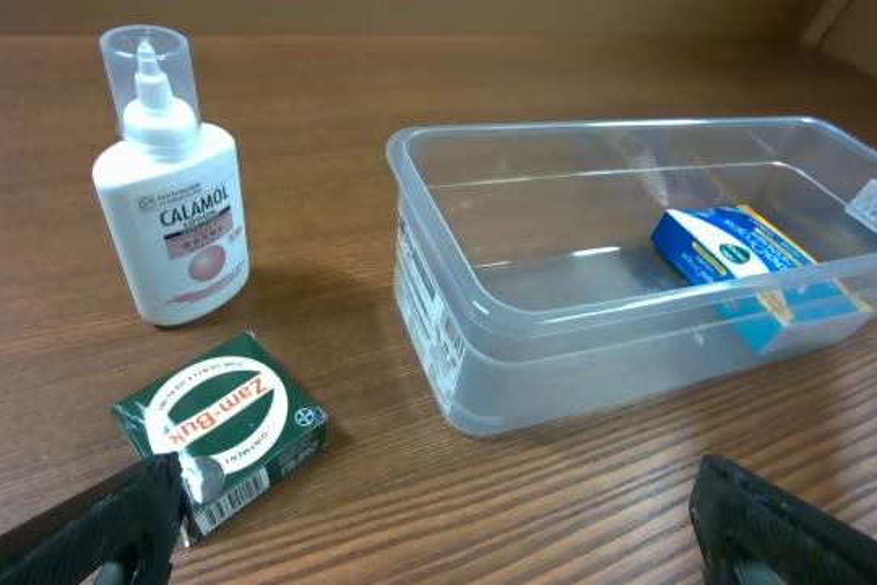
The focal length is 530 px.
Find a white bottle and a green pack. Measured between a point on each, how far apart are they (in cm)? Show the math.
White bottle: at (168, 186), depth ≈ 21.7 cm
Green pack: at (224, 413), depth ≈ 21.5 cm
Difference in the image plane ≈ 9.7 cm
Depth difference = 21.7 − 21.5 = 0.2 cm
Straight-line distance = √(difference in the image plane² + depth difference²) = √(9.7² + 0.2²) = 9.7 cm
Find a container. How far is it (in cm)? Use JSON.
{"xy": [561, 324], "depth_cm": 18.9}
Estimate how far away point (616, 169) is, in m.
0.33
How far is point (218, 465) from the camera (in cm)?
20.0
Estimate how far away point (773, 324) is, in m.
0.27
